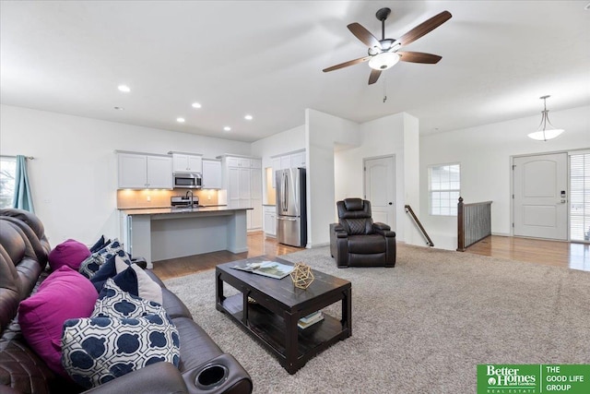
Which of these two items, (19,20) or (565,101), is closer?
(19,20)

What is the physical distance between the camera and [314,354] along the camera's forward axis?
1773 mm

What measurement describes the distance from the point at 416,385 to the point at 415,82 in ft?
13.4

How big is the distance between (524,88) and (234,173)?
21.7ft

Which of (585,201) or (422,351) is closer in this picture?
(422,351)

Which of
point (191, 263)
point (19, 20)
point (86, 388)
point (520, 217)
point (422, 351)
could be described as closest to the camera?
point (86, 388)

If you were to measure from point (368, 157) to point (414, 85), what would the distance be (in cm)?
223

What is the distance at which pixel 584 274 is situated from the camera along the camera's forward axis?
332cm

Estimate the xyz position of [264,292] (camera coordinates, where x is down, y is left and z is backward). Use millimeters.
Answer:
(718, 231, -1853)

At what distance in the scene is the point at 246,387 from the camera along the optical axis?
92 centimetres

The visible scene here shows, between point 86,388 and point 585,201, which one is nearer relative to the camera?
point 86,388

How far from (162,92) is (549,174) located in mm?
8382

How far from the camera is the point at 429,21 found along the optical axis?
207 cm

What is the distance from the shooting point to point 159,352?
0.94 meters

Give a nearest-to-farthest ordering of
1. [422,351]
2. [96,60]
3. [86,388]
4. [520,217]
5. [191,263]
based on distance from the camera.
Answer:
[86,388], [422,351], [96,60], [191,263], [520,217]

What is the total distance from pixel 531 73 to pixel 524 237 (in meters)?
4.20

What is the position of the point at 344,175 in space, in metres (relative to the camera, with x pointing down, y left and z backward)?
(-0.58, -1.36, -6.81)

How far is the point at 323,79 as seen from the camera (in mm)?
3861

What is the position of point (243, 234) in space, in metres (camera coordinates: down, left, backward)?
(0.74, 1.01, -4.88)

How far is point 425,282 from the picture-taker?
3.13 meters

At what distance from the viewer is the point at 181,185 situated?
257 inches

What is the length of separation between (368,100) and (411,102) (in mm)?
933

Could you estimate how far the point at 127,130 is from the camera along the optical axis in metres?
6.00
